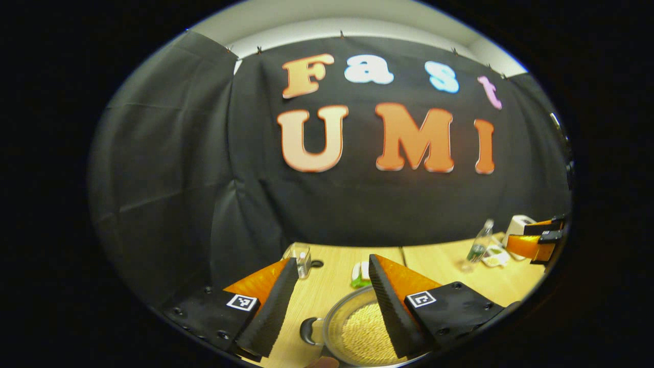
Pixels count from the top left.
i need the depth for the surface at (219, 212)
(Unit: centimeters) ~59.3 centimeters
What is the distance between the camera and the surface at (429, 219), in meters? ~0.523 meters
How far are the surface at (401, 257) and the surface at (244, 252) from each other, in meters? ~0.674 meters
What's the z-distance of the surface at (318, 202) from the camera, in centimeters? ~57.8 centimeters
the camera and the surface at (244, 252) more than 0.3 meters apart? Yep
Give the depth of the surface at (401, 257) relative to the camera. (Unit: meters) ~0.459 meters
